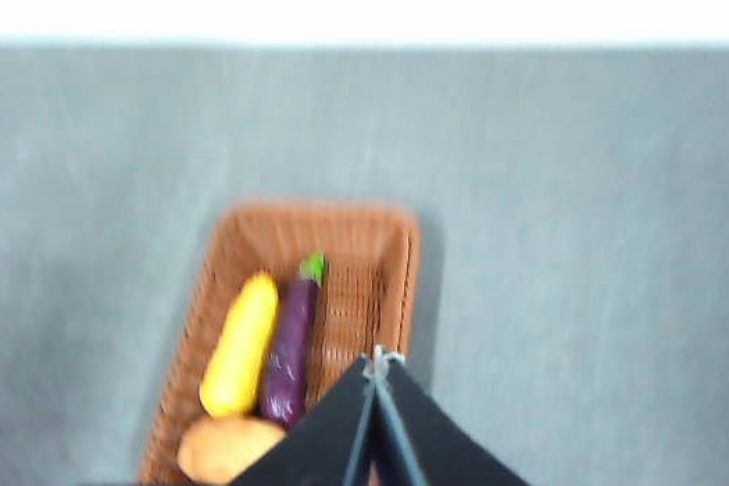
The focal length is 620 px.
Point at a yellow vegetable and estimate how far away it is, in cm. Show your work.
Pixel: (229, 382)
Edge pixels: (222, 416), (256, 274)
Size in the image = sqrt((256 - 222)^2 + (416 - 274)^2) = 146 px
Actual size: about 13.2 cm
Depth = focal length * actual size / size in the image = 620 * 13.2 / 146 = 56.1 cm
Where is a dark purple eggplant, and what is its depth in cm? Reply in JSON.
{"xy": [282, 396], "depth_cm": 50.7}
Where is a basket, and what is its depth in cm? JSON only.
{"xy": [368, 243], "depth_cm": 59.9}
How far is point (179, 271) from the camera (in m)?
0.637
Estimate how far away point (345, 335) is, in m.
0.578
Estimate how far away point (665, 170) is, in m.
0.656
